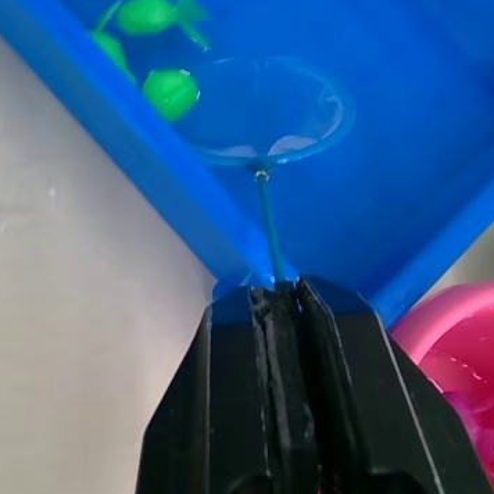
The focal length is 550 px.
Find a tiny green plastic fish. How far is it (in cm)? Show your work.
Pixel: (149, 14)
Endpoints: (128, 1), (207, 16)
Apparent span = √((207 - 128)² + (16 - 1)²) = 80 px
Real span ≈ 3.5 cm
Distance = focal length · real span / apparent span = 550 · 3.5 / 80 = 24.1 cm
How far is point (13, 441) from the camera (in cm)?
19.0
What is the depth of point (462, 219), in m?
0.177
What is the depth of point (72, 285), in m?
0.209
